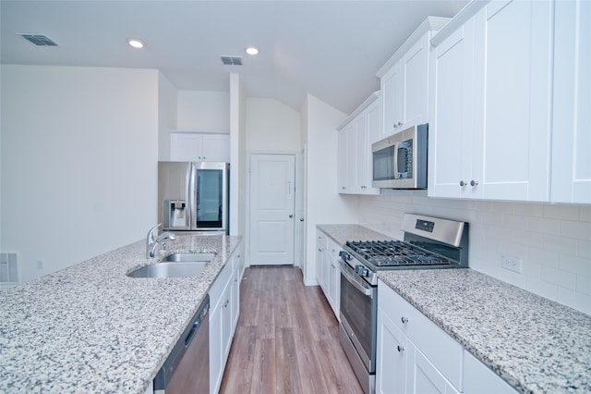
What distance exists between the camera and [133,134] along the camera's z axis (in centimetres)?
354

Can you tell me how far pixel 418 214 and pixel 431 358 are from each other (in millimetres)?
1403

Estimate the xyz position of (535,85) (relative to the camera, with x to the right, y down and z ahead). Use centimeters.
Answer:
(86, -40, 96)

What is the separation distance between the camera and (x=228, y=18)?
248 cm

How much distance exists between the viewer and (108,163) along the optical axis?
3523 mm

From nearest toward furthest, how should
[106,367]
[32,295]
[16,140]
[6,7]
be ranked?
[106,367], [32,295], [6,7], [16,140]

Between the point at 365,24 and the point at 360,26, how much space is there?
52mm

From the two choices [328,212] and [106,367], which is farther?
[328,212]

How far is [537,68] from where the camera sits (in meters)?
0.95

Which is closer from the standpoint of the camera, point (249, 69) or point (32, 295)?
point (32, 295)

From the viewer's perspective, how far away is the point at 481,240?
164 centimetres

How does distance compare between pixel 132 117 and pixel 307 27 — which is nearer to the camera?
pixel 307 27

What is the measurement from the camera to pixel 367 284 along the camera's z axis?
1752 millimetres

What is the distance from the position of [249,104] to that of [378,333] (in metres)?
4.10

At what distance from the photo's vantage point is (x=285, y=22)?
2502 millimetres

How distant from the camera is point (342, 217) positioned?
13.0 feet

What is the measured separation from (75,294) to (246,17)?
2.50m

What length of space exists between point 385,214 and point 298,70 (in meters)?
2.05

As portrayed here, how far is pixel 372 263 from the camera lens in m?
1.78

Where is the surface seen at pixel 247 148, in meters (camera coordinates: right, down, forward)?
(-0.86, -0.86, 4.70)

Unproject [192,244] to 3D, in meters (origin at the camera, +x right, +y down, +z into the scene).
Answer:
(-0.91, 0.42, 2.36)

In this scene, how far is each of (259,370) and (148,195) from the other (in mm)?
2608

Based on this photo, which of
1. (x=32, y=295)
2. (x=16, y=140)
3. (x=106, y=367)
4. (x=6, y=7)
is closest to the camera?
(x=106, y=367)
